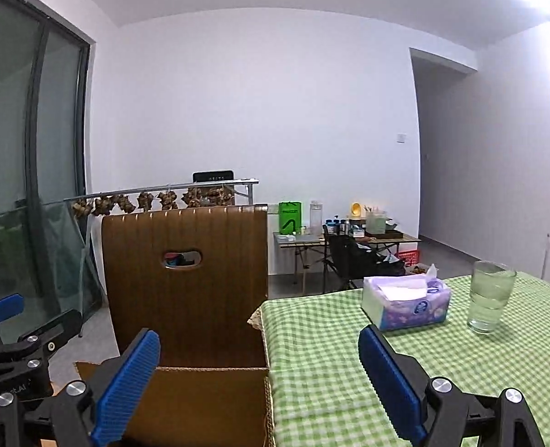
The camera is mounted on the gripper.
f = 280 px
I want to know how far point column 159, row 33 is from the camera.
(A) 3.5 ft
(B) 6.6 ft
B
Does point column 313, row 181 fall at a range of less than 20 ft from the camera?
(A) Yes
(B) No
A
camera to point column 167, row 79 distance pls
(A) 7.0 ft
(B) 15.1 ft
A
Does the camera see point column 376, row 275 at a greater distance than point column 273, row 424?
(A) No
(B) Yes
B
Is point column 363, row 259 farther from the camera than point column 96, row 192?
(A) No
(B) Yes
A
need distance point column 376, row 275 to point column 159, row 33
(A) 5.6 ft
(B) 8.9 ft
B
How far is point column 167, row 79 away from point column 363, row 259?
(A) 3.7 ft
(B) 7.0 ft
B
